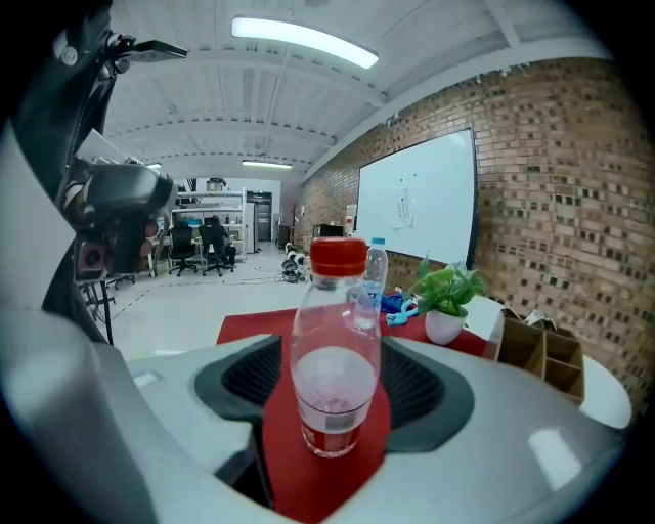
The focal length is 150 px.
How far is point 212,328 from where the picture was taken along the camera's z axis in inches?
51.55

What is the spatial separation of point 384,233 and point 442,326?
118.1 centimetres

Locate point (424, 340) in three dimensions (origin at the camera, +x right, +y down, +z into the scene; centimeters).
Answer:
(23.4, 19.7, 31.9)

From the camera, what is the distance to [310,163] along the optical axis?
3.98m

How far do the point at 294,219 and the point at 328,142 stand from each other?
2.60 metres

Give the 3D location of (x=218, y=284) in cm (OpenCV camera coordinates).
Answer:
(-192.6, 42.3, 236.2)

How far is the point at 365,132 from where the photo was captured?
1.88 meters

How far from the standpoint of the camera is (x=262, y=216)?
5423 millimetres

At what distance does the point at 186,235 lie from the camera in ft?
8.89

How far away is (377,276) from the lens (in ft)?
1.12

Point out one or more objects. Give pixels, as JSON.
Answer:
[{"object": "bottle", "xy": [335, 358]}]

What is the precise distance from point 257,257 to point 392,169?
4.32m

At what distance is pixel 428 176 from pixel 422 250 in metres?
0.54

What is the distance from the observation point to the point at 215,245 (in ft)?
8.56

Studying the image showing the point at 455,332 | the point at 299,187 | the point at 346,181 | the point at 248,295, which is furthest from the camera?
the point at 299,187

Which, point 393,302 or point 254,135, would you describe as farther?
point 254,135

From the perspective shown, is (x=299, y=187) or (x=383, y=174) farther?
(x=299, y=187)

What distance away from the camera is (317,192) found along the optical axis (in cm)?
361.2
